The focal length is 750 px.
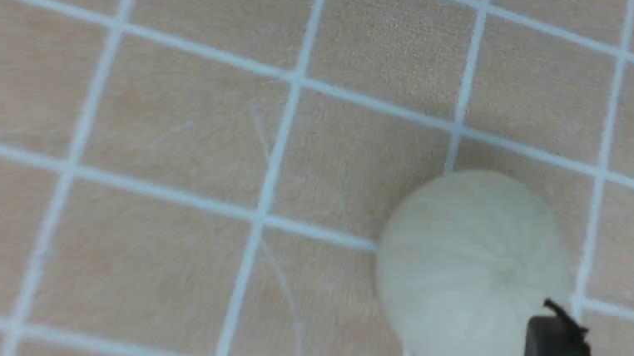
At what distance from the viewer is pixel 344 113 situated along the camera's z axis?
210mm

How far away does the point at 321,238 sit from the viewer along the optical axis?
0.667 ft

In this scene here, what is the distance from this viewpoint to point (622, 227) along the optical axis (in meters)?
0.220

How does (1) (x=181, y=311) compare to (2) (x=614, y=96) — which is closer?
(1) (x=181, y=311)

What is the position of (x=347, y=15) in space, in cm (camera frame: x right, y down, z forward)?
(0.9, -4.6, 21.4)

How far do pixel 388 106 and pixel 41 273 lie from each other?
0.099 metres

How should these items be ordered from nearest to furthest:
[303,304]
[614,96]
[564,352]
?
[564,352] → [303,304] → [614,96]

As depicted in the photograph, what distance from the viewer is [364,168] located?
0.683 feet

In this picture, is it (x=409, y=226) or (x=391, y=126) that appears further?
(x=391, y=126)

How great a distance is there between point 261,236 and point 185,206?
2.1cm

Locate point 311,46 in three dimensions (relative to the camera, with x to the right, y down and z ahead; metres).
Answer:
(-0.001, -0.036, 0.211)

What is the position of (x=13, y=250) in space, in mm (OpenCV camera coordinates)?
(-72, 18, 190)

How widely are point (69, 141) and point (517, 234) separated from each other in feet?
0.373

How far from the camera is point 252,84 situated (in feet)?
0.677

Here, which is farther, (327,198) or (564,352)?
(327,198)

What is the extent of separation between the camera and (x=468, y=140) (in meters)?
0.215

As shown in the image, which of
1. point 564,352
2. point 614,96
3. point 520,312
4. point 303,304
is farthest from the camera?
point 614,96

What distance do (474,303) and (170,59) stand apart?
101mm

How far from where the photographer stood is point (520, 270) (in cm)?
17.7

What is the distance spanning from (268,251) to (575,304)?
9.1cm

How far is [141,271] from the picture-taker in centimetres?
19.4

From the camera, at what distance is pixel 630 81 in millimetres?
227

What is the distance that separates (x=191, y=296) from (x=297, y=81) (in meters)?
0.064
